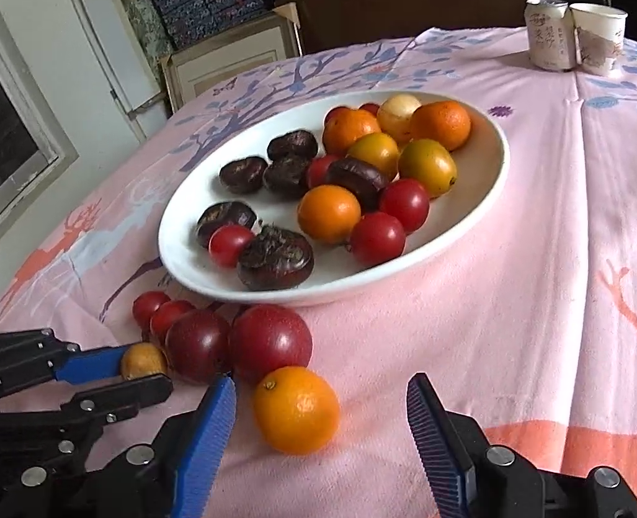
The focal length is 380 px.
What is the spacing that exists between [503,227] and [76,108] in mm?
1529

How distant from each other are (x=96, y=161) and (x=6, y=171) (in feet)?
1.25

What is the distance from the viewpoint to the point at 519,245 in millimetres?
195

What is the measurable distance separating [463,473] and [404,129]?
0.849ft

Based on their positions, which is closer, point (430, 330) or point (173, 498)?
point (173, 498)

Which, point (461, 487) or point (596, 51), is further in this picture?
point (596, 51)

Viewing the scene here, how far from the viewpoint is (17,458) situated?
10.4 centimetres

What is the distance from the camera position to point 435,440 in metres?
0.09

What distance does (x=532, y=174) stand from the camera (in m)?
0.24

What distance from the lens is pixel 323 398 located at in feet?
0.47

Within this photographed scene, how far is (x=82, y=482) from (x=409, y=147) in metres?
0.23

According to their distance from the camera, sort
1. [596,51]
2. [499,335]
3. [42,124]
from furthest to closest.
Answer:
1. [42,124]
2. [596,51]
3. [499,335]

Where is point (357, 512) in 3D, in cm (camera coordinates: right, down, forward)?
(1.5, 9.8, 12.4)

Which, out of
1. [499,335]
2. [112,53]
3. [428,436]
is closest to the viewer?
[428,436]

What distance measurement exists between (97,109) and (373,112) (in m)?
1.41

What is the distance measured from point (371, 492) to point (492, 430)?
54mm

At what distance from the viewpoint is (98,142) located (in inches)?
50.76

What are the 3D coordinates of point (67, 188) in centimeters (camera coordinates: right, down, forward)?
(-92.9, -27.9, 118.4)

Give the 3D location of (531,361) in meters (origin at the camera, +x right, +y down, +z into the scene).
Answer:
(0.093, 0.044, 0.145)

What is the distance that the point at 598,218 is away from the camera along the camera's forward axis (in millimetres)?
187

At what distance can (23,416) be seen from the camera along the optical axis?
0.401ft

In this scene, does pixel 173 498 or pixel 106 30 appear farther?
pixel 106 30

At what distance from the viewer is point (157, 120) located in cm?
152.2
